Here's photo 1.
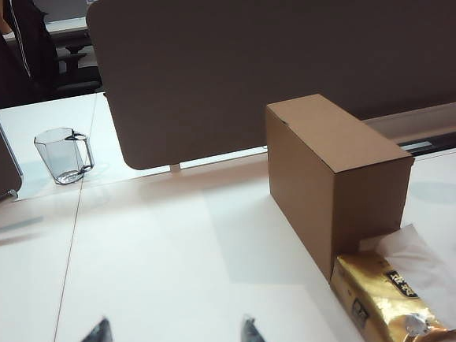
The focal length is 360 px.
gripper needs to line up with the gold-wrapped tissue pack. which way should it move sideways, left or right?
Right

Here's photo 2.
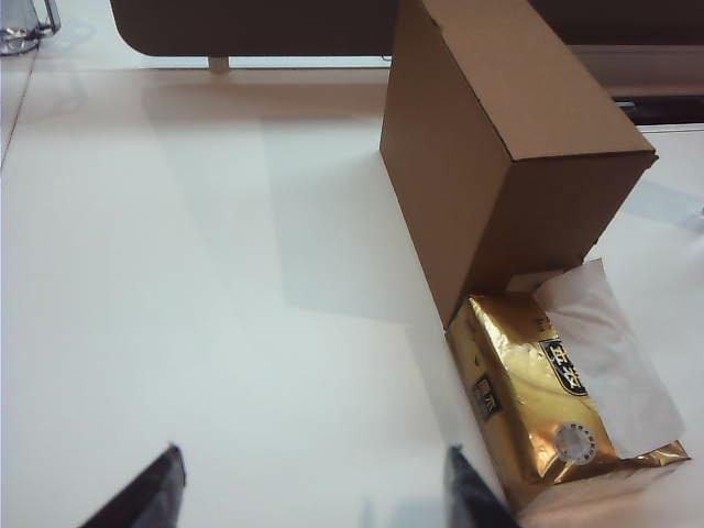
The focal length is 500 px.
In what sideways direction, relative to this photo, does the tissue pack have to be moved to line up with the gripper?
Left

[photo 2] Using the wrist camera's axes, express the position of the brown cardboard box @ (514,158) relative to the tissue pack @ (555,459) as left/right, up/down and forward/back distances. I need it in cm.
Left 2.8 cm / up 16.9 cm / back 1.5 cm

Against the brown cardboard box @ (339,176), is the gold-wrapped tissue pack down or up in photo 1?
Down

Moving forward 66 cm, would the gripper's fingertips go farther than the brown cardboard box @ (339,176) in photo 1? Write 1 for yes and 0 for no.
1

